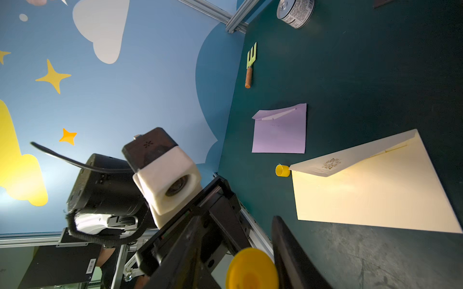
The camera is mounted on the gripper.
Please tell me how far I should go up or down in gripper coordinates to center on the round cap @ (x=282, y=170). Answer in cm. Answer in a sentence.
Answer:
The up/down move of the end effector in its own frame that lines it up with the round cap @ (x=282, y=170) is 15.4cm down.
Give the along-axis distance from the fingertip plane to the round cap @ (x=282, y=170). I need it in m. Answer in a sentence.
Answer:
Depth-wise, along the approach, the round cap @ (x=282, y=170) lies in front of the fingers by 0.249m.
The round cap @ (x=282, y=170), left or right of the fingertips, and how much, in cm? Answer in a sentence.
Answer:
The TCP must translate sideways to align with the round cap @ (x=282, y=170), by 11.5cm to the right.
